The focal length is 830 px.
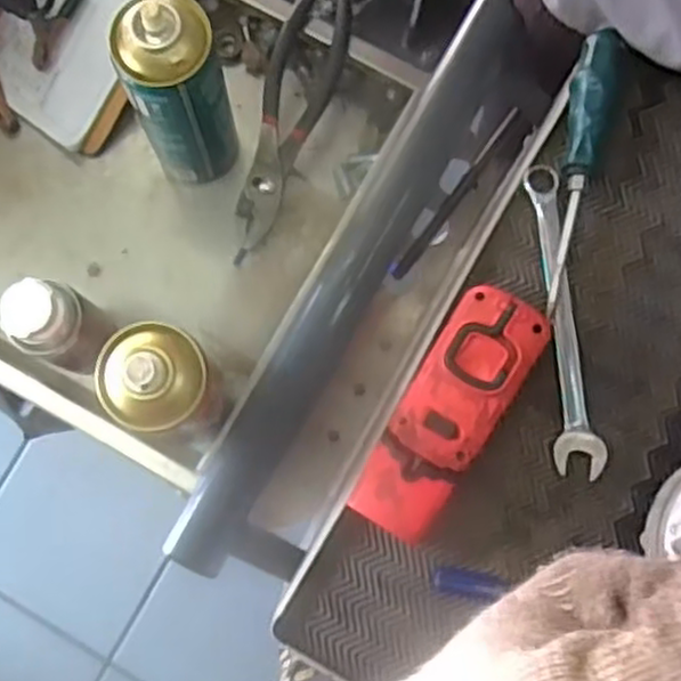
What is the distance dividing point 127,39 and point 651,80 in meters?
0.34

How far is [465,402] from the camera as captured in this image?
0.50 m

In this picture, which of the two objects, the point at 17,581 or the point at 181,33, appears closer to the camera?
the point at 181,33

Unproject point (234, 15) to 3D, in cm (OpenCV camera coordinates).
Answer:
(-8.4, -25.7, 65.9)

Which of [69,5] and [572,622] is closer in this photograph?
[572,622]

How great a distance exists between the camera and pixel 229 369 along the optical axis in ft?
2.00

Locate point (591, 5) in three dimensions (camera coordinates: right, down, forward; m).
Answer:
(0.162, -0.216, 0.552)

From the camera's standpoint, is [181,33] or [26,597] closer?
[181,33]

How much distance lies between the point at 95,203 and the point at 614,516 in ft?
1.44

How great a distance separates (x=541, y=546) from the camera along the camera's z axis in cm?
51.8

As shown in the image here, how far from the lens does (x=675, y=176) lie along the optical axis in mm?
557

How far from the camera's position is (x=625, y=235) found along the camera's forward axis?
0.55 meters

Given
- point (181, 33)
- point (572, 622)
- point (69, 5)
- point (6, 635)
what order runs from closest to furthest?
point (572, 622) < point (181, 33) < point (69, 5) < point (6, 635)

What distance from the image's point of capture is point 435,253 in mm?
646

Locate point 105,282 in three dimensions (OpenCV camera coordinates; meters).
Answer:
(-0.180, -0.045, 0.629)

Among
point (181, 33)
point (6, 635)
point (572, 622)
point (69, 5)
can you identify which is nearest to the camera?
point (572, 622)

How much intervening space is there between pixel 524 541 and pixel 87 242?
387 mm

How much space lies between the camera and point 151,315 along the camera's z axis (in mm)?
620

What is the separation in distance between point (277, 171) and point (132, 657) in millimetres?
938

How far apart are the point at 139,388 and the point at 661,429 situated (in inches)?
12.83

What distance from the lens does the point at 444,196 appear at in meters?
0.65

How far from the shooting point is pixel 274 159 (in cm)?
60.3

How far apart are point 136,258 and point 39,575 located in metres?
0.88
